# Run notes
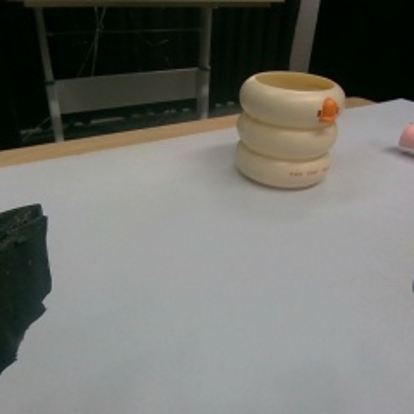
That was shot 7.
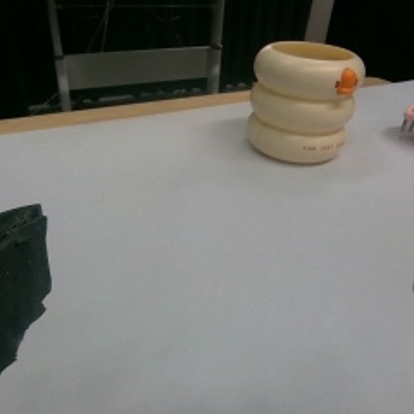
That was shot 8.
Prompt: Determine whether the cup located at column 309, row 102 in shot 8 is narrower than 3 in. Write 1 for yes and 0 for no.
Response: 0

